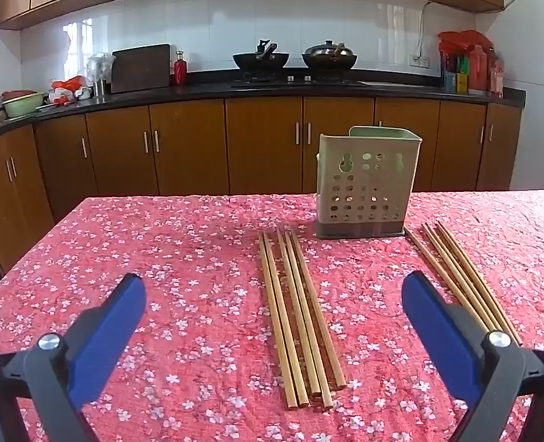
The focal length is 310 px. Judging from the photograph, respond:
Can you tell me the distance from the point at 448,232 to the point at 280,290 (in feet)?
0.89

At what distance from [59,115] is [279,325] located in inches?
65.16

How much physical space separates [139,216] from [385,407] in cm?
43.7

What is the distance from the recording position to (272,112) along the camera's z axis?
139.3cm

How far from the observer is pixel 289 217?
0.47m

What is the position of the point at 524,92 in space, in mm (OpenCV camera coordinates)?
(1671, -791, 1388)

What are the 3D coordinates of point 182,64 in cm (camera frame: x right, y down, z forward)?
(-56.0, -94.9, 166.6)

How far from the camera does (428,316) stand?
3.46 inches

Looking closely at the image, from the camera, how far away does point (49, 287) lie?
29.8 cm

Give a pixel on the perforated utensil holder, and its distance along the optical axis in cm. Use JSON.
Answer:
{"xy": [365, 185], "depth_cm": 37.6}

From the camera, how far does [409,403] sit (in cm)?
18.8

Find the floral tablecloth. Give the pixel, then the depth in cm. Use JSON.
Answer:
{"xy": [177, 265], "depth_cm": 36.0}

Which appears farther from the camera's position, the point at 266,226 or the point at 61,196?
the point at 61,196

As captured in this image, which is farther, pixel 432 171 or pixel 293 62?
pixel 293 62

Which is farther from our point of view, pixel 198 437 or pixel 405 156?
pixel 405 156

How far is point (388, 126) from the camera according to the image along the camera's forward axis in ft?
4.80

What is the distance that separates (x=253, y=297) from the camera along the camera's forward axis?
1.023 ft

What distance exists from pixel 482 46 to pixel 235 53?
5.576 feet

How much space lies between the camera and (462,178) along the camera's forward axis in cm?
163.0
